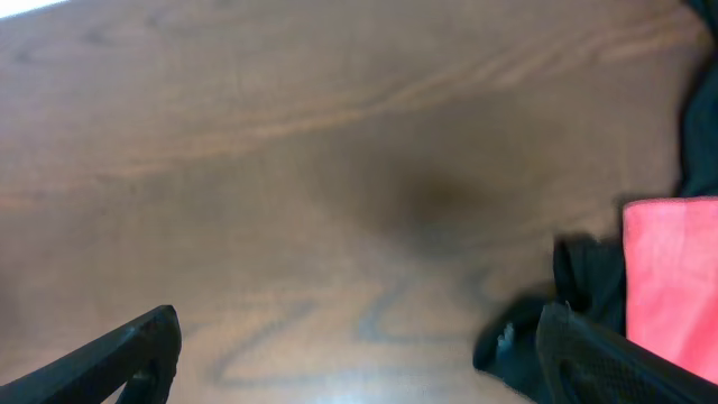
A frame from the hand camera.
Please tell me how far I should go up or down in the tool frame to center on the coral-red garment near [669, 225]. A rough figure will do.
0.07 m down

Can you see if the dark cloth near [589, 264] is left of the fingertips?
No

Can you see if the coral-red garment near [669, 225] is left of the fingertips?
No

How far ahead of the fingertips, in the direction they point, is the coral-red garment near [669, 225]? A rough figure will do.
Approximately 0.18 m

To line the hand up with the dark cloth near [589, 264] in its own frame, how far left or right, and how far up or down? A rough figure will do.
0.19 m right / 0.10 m down

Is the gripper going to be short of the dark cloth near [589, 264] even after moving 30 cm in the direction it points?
No

